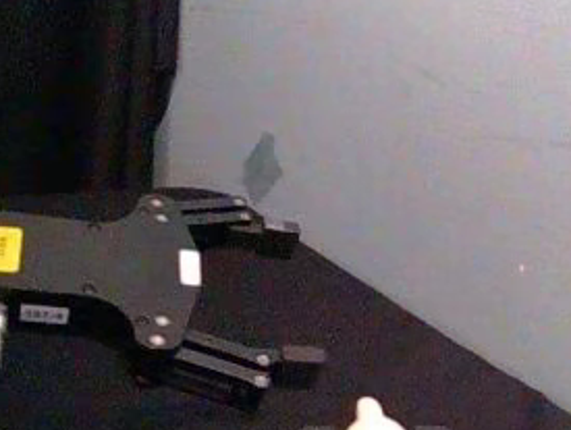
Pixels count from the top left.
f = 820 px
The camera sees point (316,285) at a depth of 681 millimetres.
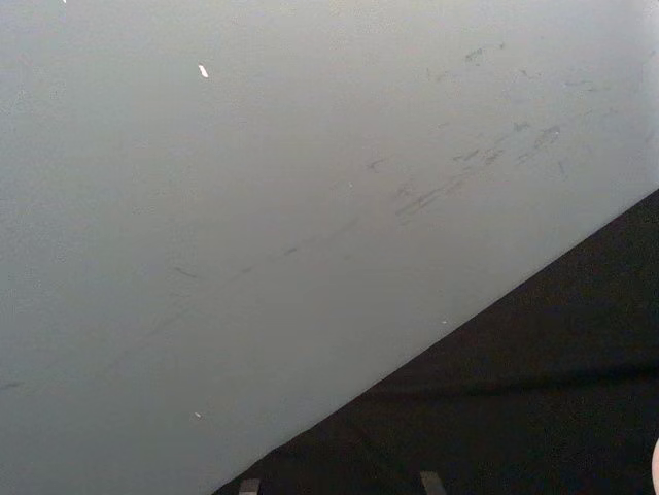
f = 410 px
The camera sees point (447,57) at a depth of 420 millimetres.
